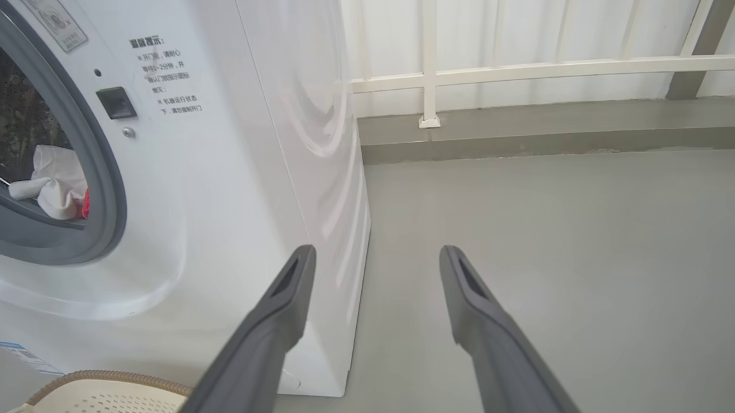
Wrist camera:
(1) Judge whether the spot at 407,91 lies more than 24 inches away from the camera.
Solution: Yep.
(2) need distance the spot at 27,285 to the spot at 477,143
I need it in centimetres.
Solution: Roughly 109.3 centimetres.
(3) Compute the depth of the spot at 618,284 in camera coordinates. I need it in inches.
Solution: The spot at 618,284 sits about 23.4 inches away.
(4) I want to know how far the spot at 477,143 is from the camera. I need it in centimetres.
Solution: About 104.6 centimetres from the camera.
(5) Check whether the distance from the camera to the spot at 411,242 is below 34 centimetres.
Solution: Nope.
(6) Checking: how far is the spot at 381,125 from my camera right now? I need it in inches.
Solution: Roughly 48.1 inches from the viewpoint.
